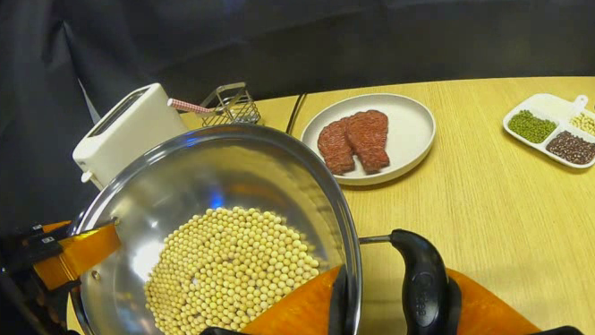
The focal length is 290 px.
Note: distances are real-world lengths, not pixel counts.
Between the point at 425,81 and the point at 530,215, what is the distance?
0.421 meters

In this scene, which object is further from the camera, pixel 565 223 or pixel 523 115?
pixel 523 115

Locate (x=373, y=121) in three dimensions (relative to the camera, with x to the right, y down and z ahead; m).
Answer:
(0.119, -0.083, 0.439)

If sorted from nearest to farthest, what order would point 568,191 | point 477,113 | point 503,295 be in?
point 503,295 → point 568,191 → point 477,113

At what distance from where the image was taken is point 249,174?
0.798ft

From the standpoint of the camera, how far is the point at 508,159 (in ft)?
1.027

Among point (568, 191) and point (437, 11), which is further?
point (437, 11)

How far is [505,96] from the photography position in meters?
0.411

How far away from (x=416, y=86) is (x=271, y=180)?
1.456 feet

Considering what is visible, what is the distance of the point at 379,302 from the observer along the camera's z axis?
0.249 metres

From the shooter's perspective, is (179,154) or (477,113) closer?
(179,154)

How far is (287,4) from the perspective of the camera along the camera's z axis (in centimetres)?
51.6

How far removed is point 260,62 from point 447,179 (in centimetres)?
51.7

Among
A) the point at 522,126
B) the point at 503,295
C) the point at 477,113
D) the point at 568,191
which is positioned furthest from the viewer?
the point at 477,113

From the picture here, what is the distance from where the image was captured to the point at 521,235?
0.769ft

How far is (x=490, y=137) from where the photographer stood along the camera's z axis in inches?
13.99

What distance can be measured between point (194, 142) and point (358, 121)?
0.891ft

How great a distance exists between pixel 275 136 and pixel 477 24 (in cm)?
50.1

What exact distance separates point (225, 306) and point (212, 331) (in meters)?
0.127

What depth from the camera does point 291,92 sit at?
2.248ft

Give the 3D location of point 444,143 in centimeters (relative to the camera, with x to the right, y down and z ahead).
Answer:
(21.6, -3.9, 38.5)

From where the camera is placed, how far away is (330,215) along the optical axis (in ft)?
0.529

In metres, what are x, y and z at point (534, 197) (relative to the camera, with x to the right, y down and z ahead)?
(0.277, 0.048, 0.256)
